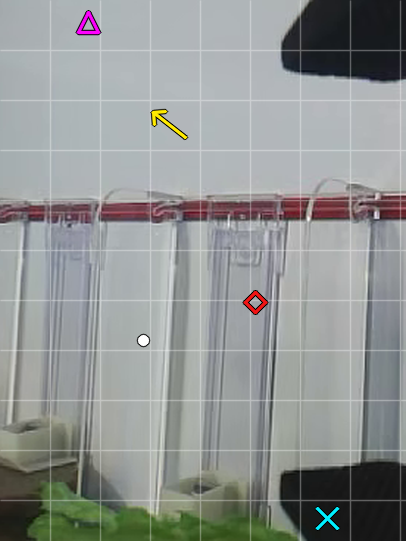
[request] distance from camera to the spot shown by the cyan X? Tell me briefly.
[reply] Roughly 3.7 inches from the viewpoint.
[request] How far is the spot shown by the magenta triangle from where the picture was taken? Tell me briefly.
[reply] Approximately 16.0 inches.
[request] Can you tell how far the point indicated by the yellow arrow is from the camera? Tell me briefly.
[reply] It's about 14.7 inches away.
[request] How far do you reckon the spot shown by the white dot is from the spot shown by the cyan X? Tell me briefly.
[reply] My estimate is 10.9 inches.
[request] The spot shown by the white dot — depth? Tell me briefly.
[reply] Roughly 14.5 inches from the viewpoint.
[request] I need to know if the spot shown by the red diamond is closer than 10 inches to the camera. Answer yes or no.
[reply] no
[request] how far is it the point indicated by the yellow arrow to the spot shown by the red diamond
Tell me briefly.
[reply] Roughly 4.6 inches.
